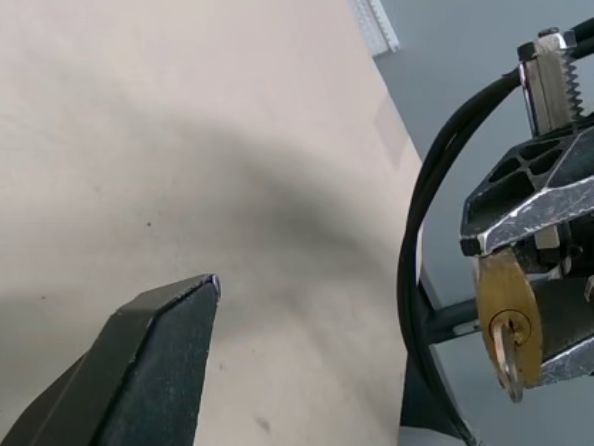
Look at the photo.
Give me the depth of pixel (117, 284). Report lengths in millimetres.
179 mm
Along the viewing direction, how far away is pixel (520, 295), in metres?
0.10 m
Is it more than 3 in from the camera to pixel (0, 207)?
Yes
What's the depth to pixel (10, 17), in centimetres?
19 cm
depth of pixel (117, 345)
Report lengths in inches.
3 in
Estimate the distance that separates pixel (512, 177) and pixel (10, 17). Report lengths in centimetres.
16 cm
